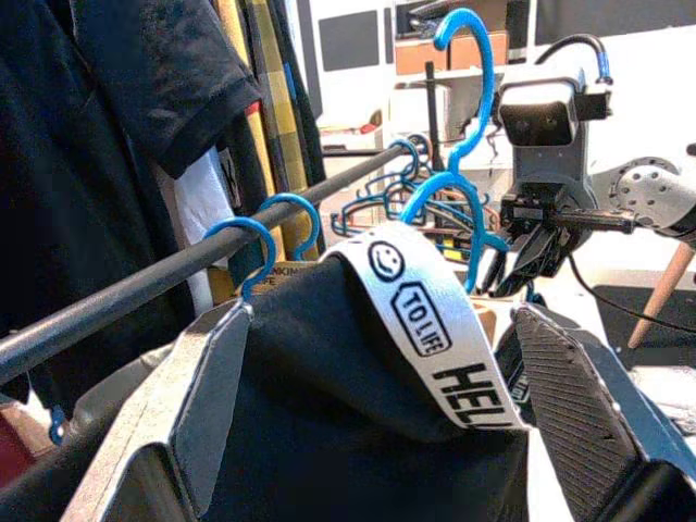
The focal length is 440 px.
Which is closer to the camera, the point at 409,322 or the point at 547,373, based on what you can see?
the point at 547,373

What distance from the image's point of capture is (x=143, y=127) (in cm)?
38.7

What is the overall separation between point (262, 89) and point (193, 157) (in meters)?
0.186

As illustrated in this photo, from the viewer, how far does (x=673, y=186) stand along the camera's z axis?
33.6 centimetres

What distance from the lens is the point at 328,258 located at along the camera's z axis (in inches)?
6.56

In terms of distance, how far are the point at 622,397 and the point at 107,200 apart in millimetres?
462

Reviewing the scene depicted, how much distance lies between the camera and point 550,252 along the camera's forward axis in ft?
0.981

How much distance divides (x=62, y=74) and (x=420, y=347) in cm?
39.6

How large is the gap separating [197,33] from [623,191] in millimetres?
380

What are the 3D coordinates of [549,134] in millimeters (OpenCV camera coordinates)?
(126, -82, 278)

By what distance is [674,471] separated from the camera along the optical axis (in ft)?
0.207

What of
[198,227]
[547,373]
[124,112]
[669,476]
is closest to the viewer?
[669,476]

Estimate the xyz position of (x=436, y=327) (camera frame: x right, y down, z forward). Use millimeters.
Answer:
(32, 24, 166)

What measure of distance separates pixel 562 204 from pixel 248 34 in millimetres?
415

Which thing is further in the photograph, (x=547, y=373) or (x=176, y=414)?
(x=547, y=373)

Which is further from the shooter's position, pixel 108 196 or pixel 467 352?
pixel 108 196

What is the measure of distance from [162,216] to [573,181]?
1.243ft

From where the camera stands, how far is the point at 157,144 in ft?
1.272

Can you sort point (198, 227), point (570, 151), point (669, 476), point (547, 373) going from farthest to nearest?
1. point (198, 227)
2. point (570, 151)
3. point (547, 373)
4. point (669, 476)

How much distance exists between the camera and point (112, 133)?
0.415m

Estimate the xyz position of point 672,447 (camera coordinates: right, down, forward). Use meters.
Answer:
(0.047, 0.026, 0.064)

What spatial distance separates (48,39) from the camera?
1.221ft

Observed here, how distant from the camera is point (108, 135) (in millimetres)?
410
